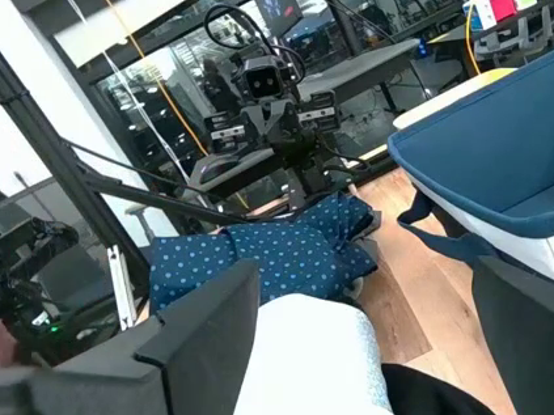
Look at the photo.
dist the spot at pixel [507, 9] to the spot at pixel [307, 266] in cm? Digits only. 271.9
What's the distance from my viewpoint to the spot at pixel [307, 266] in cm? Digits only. 41.5
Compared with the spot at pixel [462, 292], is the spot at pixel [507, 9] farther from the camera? Yep
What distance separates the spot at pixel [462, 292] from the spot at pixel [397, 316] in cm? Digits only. 6.3
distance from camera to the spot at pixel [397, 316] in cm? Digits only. 38.3
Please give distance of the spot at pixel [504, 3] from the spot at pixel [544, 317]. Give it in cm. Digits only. 294.9
